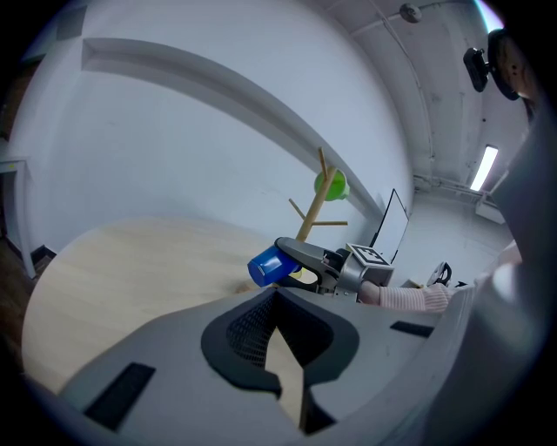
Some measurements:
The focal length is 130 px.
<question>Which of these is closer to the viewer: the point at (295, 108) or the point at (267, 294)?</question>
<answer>That's the point at (267, 294).</answer>
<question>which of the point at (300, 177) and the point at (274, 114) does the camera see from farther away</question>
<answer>The point at (300, 177), it's more distant.</answer>
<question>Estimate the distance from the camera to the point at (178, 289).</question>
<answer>8.0 inches, roughly.</answer>
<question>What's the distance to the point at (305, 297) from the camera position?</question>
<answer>Roughly 3.4 inches.</answer>
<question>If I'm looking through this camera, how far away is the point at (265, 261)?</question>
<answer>Around 7.6 inches.</answer>
